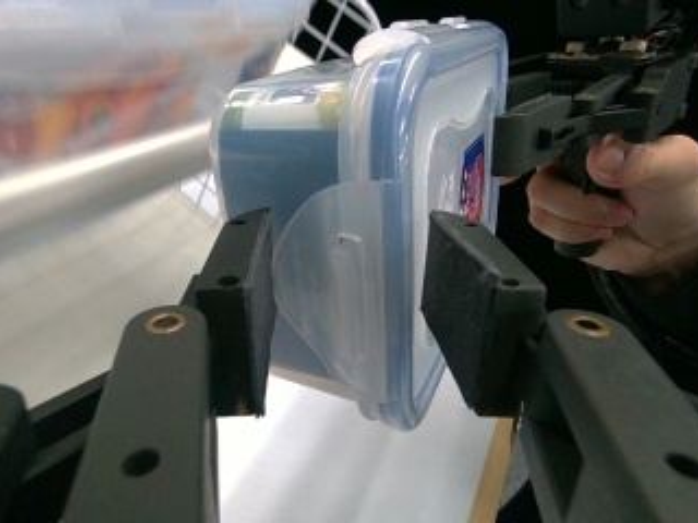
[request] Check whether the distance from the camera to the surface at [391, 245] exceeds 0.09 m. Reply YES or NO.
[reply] YES
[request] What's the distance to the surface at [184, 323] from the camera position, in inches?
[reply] around 2.9 in
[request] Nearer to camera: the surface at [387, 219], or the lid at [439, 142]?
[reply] the surface at [387, 219]
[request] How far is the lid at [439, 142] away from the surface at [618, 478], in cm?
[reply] around 9.9 cm
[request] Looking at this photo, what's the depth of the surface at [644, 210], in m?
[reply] around 0.246 m
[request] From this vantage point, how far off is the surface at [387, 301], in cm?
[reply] around 11.9 cm
